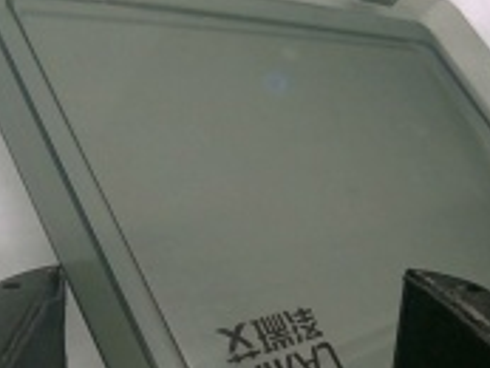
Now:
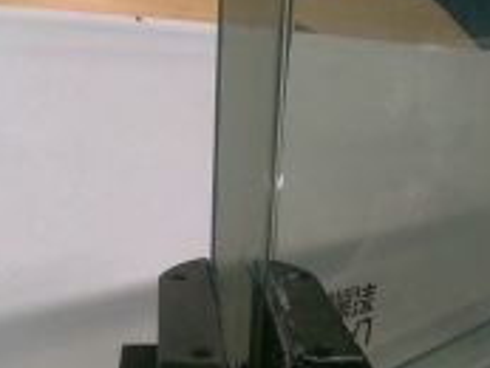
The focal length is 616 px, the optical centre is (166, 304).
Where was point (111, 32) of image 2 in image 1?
out of view
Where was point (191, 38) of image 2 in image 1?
out of view
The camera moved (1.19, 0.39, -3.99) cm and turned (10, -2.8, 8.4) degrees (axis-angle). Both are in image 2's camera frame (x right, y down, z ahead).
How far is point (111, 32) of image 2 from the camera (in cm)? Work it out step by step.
Match in image 1: out of view, so can't triangulate
Depth ≈ 24.2 cm
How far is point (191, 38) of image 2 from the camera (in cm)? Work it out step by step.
Match in image 1: out of view, so can't triangulate
Depth ≈ 26.9 cm
